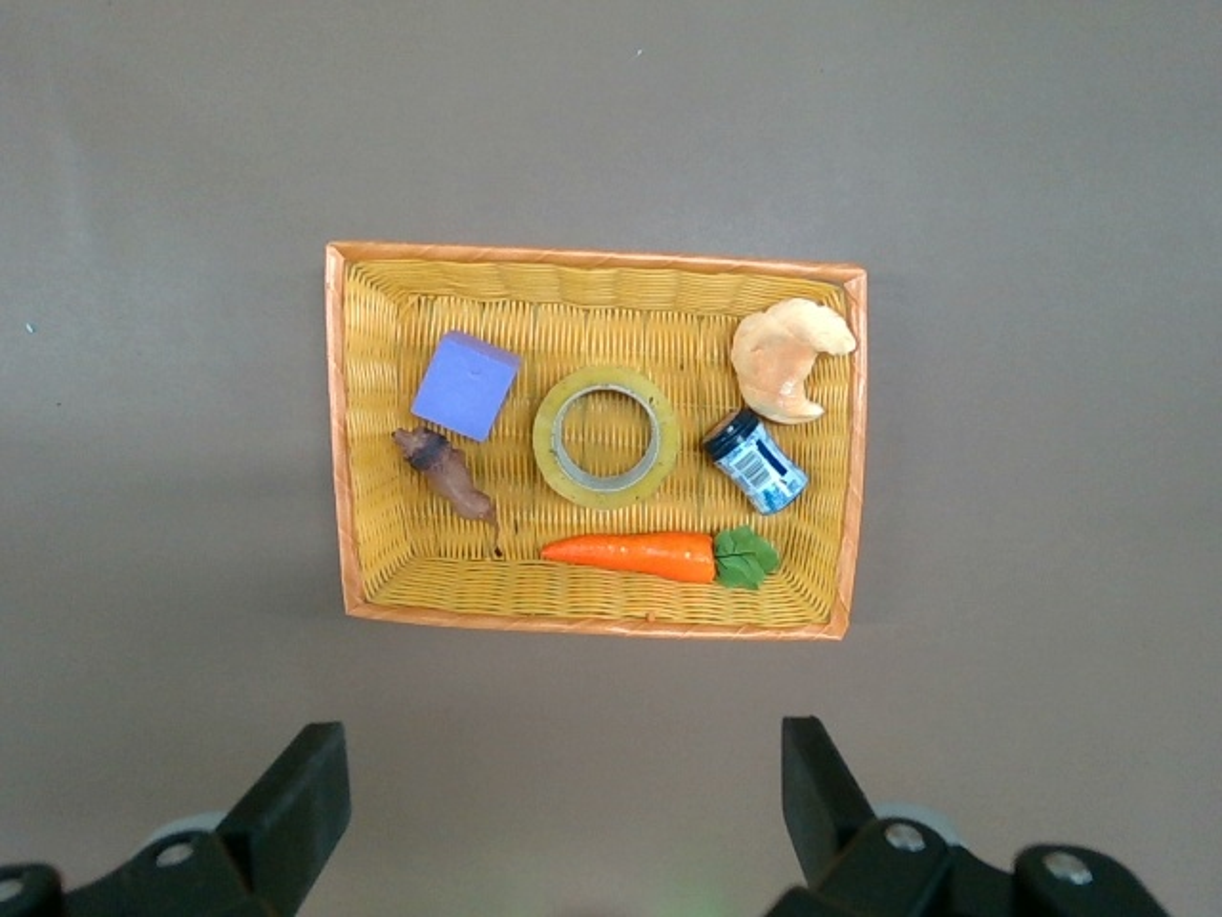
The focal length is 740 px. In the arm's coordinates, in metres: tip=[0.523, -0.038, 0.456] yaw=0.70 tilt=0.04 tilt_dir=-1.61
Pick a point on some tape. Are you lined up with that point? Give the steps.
Tape: pixel (600, 491)
Going straight down, the gripper lands at: (612, 453)
Gap right in the image ≈ -0.008 m
Gap up in the image ≈ -0.026 m
Image right, in the arm's axes = (cos(yaw), sin(yaw)) = (cos(0.70), sin(0.70)) = (0.765, 0.644)
Image up, in the arm's axes = (-sin(yaw), cos(yaw)) = (-0.644, 0.765)
Move = gap right * image right + gap up * image up = -0.008 * (0.765, 0.644) + (-0.026) * (-0.644, 0.765) = (0.011, -0.025) m
Goal = tip + move = (0.523, -0.038) + (0.011, -0.025) = (0.534, -0.063) m
Distance to move = sqrt(0.011^2 + (-0.025)^2) = 0.027 m
Lined up (within 0.02 m)? 0.027 >= 0.02, so no
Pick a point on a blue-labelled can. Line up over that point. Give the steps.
Blue-labelled can: pixel (739, 444)
Going straight down, the gripper lands at: (612, 453)
Gap right in the image ≈ 0.100 m
Gap up in the image ≈ 0.011 m
Image right, in the arm's axes = (cos(yaw), sin(yaw)) = (cos(0.70), sin(0.70)) = (0.765, 0.644)
Image up, in the arm's axes = (-sin(yaw), cos(yaw)) = (-0.644, 0.765)
Move = gap right * image right + gap up * image up = 0.100 * (0.765, 0.644) + 0.011 * (-0.644, 0.765) = (0.069, 0.073) m
Goal = tip + move = (0.523, -0.038) + (0.069, 0.073) = (0.592, 0.035) m
Distance to move = sqrt(0.069^2 + 0.073^2) = 0.100 m
Lined up before the move (within 0.02 m)? 0.100 >= 0.02, so no
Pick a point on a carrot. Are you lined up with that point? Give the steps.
Carrot: pixel (736, 558)
Going straight down, the gripper lands at: (612, 453)
Gap right in the image ≈ 0.099 m
Gap up in the image ≈ -0.082 m
Image right, in the arm's axes = (cos(yaw), sin(yaw)) = (cos(0.70), sin(0.70)) = (0.765, 0.644)
Image up, in the arm's axes = (-sin(yaw), cos(yaw)) = (-0.644, 0.765)
Move = gap right * image right + gap up * image up = 0.099 * (0.765, 0.644) + (-0.082) * (-0.644, 0.765) = (0.129, 0.001) m
Goal = tip + move = (0.523, -0.038) + (0.129, 0.001) = (0.652, -0.037) m
Distance to move = sqrt(0.129^2 + 0.001^2) = 0.129 m
Lined up (within 0.02 m)? 0.129 >= 0.02, so no
